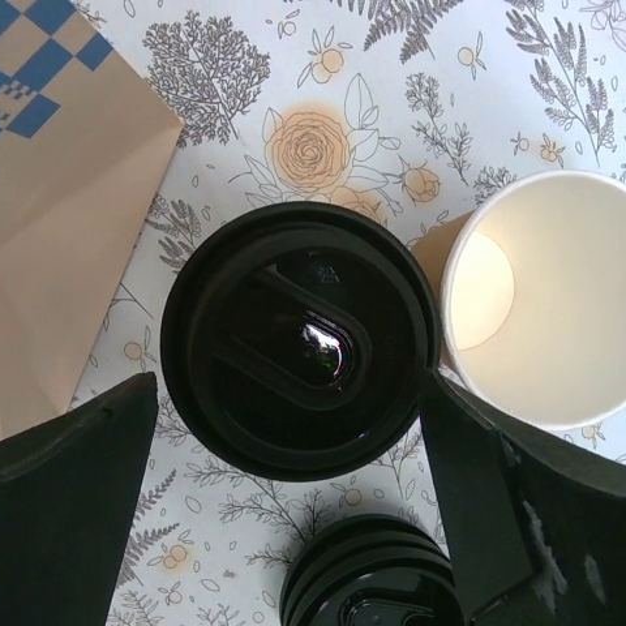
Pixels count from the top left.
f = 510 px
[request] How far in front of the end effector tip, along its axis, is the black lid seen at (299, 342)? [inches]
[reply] approx. 0.5 in
